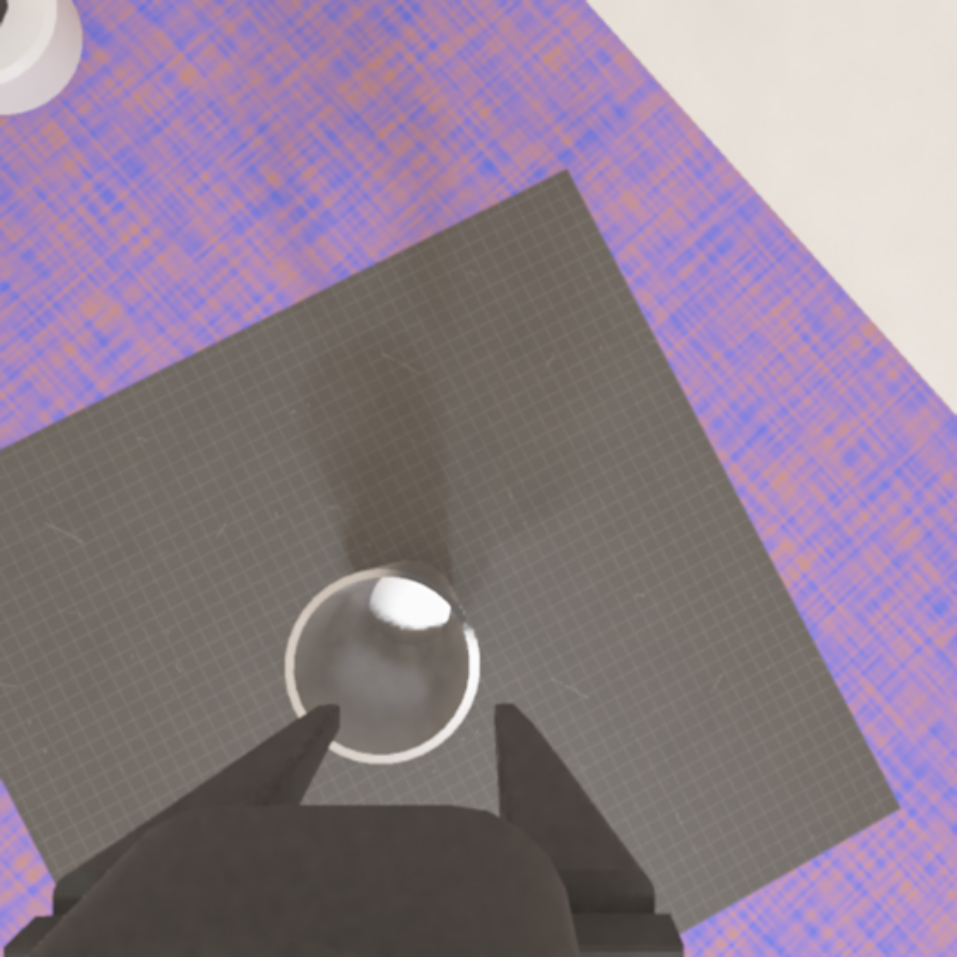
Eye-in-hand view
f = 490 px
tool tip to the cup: 11.3 cm
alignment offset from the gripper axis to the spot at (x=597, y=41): 9.0 cm right, 33.7 cm up
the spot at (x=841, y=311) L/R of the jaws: right
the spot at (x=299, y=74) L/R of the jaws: left
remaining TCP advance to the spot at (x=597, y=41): 14.2 cm
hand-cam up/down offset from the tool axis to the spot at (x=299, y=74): 31.2 cm up
